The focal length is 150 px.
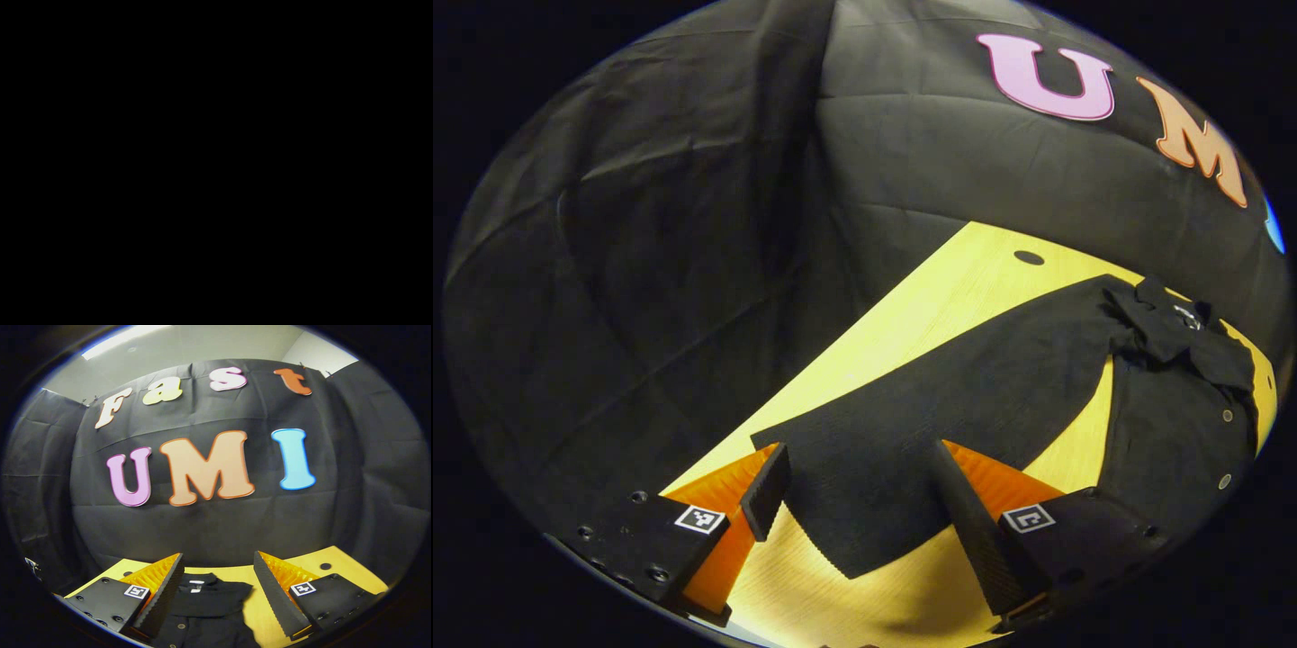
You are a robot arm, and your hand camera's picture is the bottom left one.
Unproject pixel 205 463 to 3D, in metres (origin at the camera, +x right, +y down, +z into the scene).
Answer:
(-0.040, -0.106, 0.602)

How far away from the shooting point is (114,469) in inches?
24.81

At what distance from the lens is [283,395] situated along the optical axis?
1.941 feet

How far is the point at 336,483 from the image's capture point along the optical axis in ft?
1.854

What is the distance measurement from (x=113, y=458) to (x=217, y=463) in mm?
548

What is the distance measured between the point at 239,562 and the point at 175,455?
617mm

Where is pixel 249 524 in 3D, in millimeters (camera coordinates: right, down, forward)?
(145, 177, 593)

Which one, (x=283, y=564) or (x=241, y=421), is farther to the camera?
(x=241, y=421)

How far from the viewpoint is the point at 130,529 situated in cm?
62.6

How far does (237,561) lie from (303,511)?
1.320ft

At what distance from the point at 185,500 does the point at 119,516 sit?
37.3cm

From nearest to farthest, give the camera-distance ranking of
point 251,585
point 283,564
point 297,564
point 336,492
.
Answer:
point 283,564 < point 251,585 < point 297,564 < point 336,492

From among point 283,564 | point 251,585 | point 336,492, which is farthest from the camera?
point 336,492

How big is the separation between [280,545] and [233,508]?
0.297 meters

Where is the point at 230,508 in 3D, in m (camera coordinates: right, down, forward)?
(0.063, 0.099, 0.599)

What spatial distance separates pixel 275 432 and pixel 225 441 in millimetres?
231

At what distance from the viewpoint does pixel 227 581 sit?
1.462 ft

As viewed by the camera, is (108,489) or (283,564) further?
(108,489)

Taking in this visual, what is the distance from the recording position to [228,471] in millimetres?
598

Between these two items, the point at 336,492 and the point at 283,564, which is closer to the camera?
the point at 283,564

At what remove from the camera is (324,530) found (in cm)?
56.4

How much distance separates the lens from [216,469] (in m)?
0.600

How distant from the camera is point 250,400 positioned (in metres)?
0.599
